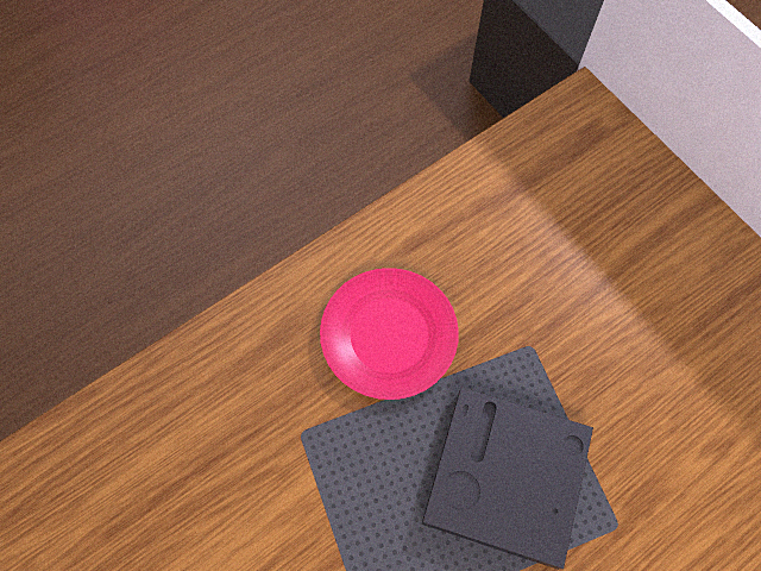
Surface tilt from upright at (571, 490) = 90°
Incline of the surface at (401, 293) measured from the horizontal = 22°
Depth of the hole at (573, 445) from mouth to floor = 0.004 m
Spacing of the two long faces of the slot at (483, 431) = 0.017 m
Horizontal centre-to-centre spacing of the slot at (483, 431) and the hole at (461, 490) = 0.081 m
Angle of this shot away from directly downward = 22°
